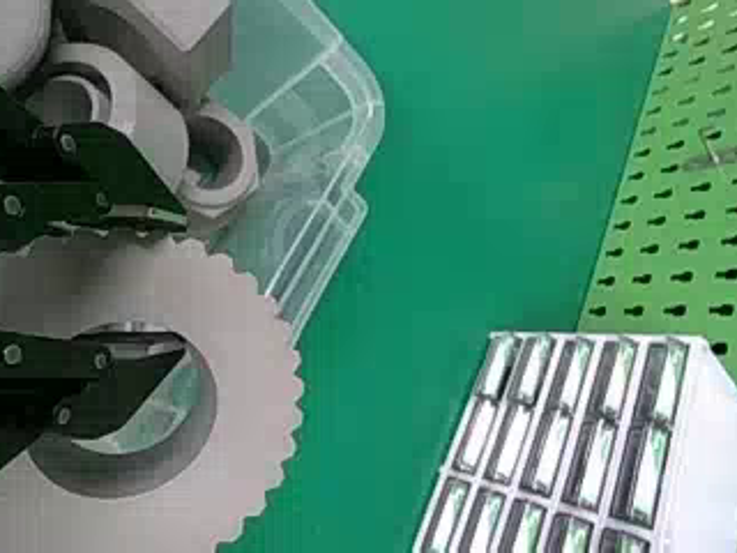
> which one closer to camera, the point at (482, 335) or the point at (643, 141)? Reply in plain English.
Comparing the point at (482, 335) with the point at (643, 141), the nearer to the camera is the point at (482, 335).
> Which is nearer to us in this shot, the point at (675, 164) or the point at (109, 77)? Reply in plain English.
Of the point at (109, 77) and the point at (675, 164), the one nearer the lens is the point at (109, 77).
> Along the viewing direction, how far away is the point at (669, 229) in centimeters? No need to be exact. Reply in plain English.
The point at (669, 229) has a depth from the camera of 66 centimetres.
